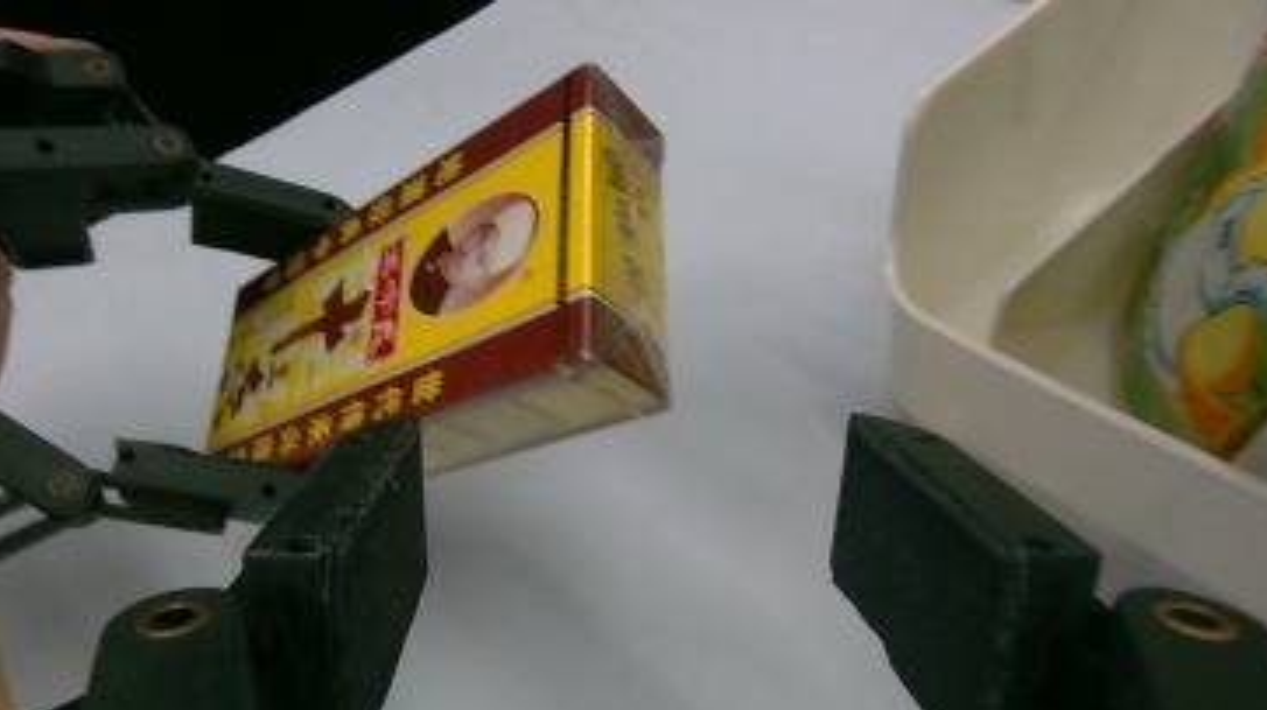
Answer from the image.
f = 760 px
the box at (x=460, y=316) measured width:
9.3cm
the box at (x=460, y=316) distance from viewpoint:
13.3cm
